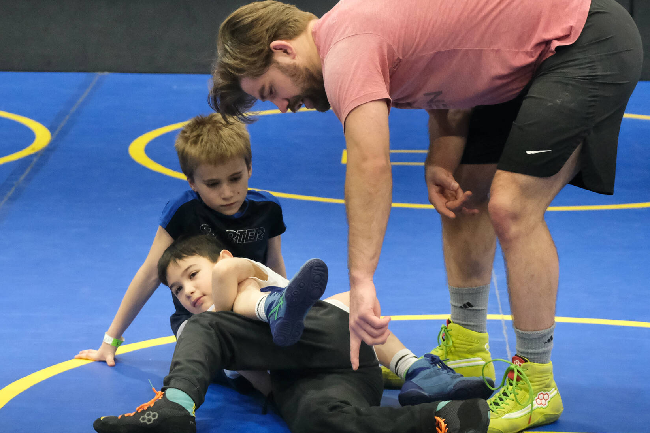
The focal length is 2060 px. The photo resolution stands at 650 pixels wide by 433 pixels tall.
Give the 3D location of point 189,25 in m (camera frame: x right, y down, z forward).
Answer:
(-1.17, -1.65, 17.77)

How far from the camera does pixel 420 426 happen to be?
539 centimetres

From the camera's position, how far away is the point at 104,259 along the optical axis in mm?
8944

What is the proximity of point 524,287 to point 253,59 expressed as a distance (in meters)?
1.04

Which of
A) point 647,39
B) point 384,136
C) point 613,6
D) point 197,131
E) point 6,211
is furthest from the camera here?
point 647,39

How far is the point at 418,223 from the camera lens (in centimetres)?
1025

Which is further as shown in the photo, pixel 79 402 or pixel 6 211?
pixel 6 211

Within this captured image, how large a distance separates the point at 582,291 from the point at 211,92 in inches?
112

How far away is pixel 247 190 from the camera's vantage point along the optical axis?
7.13m

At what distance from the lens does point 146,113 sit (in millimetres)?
15009

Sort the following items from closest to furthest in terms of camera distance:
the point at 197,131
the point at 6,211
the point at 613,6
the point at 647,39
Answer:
1. the point at 613,6
2. the point at 197,131
3. the point at 6,211
4. the point at 647,39

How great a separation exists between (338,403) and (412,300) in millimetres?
2498

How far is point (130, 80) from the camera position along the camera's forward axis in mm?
17340

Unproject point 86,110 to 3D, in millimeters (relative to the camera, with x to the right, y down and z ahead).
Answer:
(-1767, -788, 15199)

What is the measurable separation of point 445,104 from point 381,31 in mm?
614

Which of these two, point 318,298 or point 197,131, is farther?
point 197,131

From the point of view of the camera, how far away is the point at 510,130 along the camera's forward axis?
594cm

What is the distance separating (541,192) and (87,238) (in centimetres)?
417

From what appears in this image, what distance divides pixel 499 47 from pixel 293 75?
1.86ft

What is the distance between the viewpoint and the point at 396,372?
6.36 m

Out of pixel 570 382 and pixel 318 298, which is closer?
pixel 318 298

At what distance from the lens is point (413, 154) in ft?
42.9

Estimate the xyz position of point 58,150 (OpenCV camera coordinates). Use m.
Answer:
(-1.68, -0.42, 12.91)
